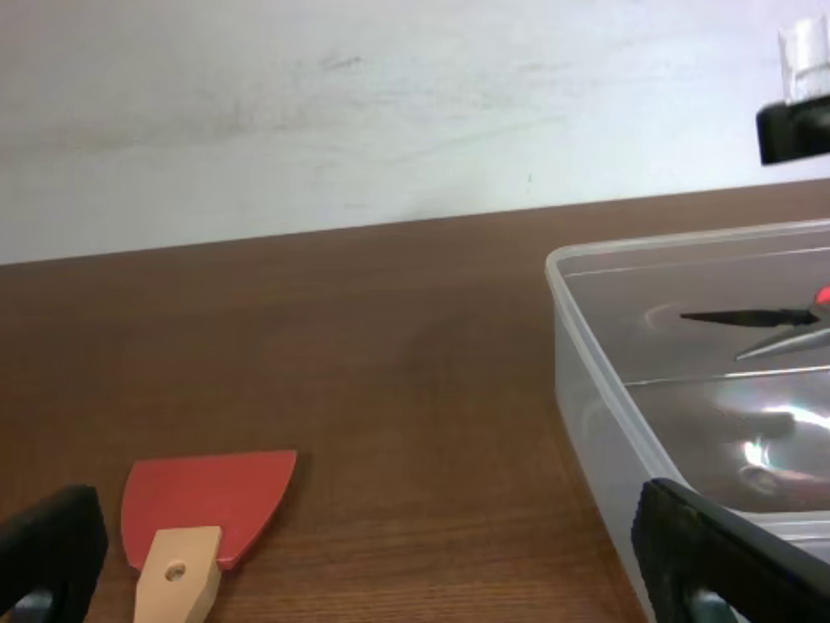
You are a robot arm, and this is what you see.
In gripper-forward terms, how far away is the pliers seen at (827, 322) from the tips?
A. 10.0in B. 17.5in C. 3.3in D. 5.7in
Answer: D
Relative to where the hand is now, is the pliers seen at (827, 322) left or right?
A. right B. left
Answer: A
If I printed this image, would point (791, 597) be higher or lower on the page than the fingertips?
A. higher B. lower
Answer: B
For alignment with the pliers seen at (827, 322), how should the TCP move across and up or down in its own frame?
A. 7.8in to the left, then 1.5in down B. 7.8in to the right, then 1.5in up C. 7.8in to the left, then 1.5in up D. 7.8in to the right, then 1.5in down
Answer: D
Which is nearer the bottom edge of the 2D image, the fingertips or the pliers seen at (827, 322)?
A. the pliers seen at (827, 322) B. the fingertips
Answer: B
